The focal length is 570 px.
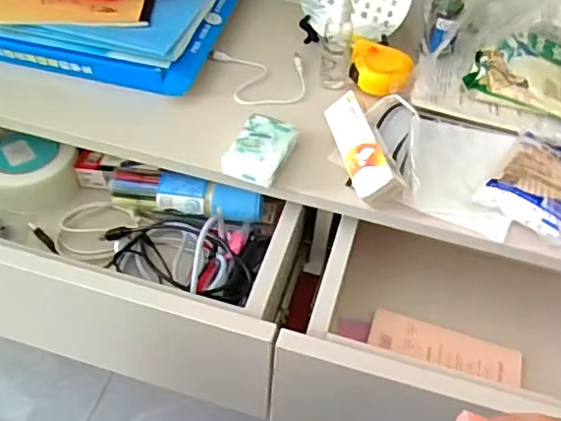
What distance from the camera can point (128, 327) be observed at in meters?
0.653

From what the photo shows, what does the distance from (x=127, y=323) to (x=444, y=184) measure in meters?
0.383

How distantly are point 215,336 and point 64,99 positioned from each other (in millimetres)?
343

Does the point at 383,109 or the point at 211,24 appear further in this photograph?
the point at 211,24

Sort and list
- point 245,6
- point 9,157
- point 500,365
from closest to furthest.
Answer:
point 500,365
point 9,157
point 245,6

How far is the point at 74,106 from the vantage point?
0.704m

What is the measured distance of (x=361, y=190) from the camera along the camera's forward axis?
0.552 m

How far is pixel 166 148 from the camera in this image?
72.2 cm

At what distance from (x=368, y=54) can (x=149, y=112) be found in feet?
0.916

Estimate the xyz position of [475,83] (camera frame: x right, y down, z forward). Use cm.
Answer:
(23.1, -15.1, 67.2)

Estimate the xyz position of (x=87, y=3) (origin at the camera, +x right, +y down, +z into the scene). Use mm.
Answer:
(-237, -255, 713)

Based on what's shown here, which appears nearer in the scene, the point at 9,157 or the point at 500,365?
the point at 500,365

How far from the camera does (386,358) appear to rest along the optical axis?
515 mm

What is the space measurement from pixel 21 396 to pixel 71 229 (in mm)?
370

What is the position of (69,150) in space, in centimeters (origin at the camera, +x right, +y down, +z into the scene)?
(-27.2, -7.8, 74.6)

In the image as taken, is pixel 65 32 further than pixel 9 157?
No

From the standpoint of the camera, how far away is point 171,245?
2.312 feet

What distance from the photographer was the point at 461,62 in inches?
28.67

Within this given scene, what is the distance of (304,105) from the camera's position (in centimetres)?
67.9

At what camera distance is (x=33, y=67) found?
69.7 cm

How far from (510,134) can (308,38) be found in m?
0.294

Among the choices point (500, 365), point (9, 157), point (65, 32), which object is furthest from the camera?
point (9, 157)

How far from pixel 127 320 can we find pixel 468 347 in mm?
381
